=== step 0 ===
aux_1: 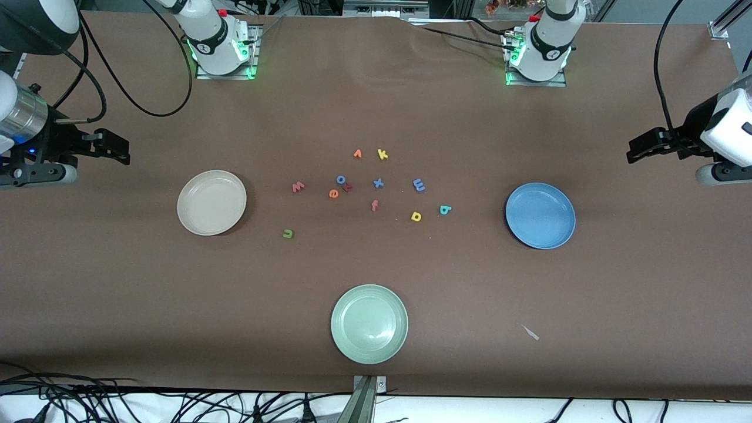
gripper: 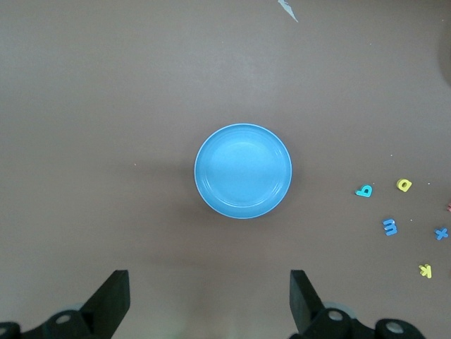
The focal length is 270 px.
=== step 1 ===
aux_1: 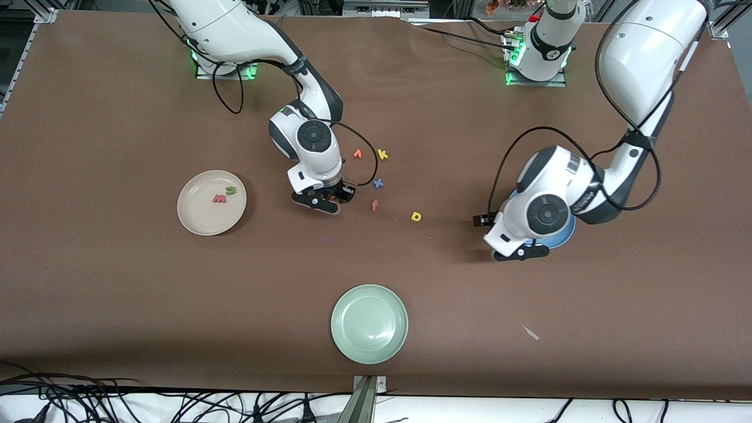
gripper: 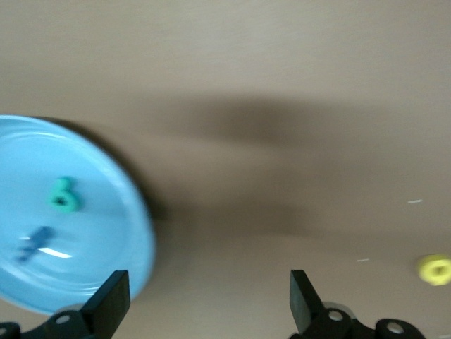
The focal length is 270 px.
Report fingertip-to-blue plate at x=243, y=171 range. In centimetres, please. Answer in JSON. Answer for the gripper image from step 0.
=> {"result_cm": 41.1}
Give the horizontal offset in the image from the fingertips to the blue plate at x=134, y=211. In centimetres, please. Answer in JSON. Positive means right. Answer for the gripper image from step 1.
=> {"right_cm": -6.7}
